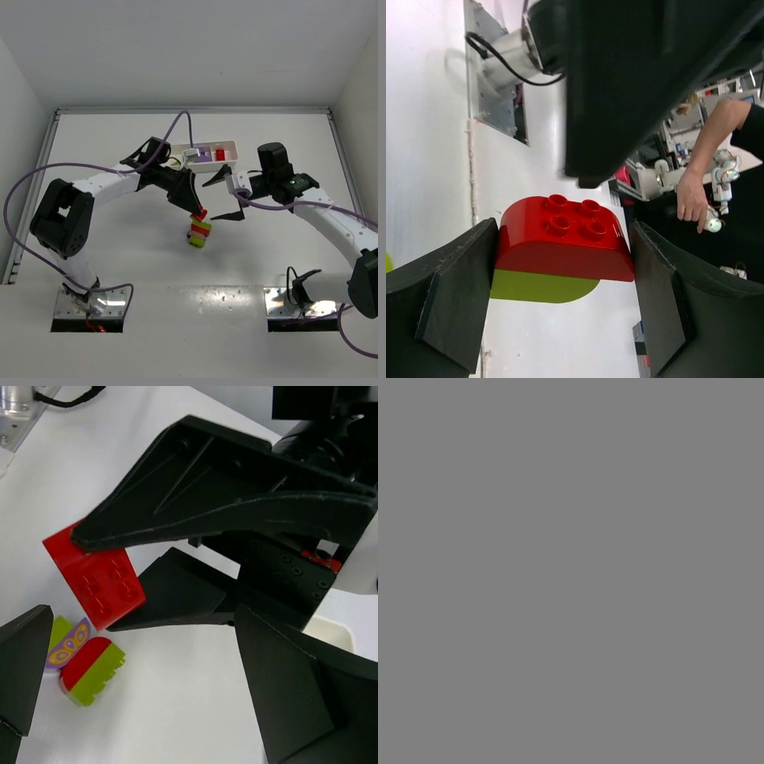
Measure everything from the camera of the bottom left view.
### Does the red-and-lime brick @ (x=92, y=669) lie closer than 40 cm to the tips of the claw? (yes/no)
yes

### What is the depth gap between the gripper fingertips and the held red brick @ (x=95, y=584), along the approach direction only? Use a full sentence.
In the pointing direction, the distance still to close between the jaws and the held red brick @ (x=95, y=584) is 1.3 cm.

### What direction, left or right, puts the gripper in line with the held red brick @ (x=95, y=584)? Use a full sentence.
To bring the tool in line with the held red brick @ (x=95, y=584), nudge it left.

